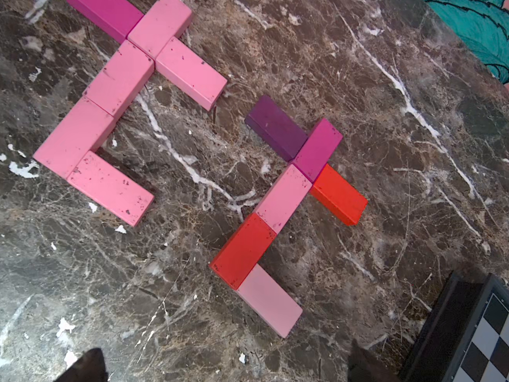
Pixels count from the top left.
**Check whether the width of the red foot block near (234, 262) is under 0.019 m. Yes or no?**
No

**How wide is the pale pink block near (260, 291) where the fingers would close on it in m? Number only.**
0.030

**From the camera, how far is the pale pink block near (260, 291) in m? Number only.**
0.232

